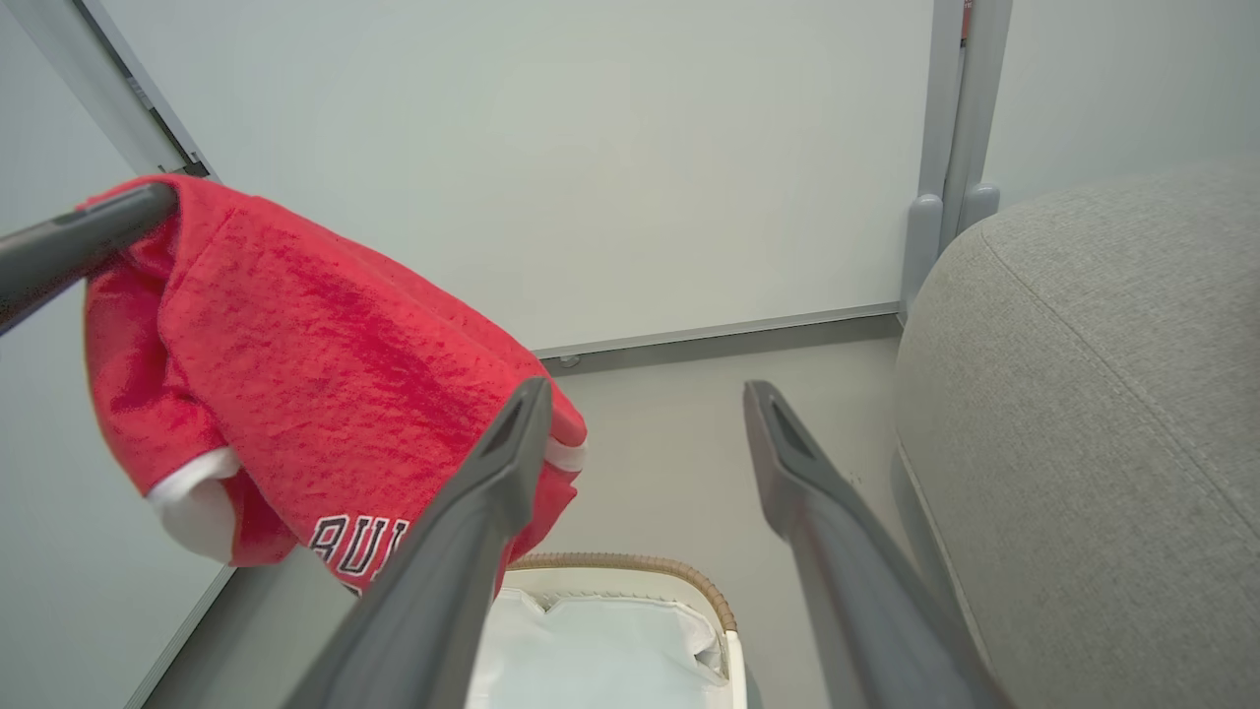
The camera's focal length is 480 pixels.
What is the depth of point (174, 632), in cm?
54.0
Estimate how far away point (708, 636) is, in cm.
39.0
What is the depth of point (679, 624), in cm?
41.5
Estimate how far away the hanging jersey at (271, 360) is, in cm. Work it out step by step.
Actual size ≈ 11.4 cm
Edge pixels: (167, 530), (346, 239)
Apparent size = √((346 - 167)² + (530 - 239)²) = 342 px
Distance = focal length · actual size / apparent size = 480 · 11.4 / 342 = 16.0 cm
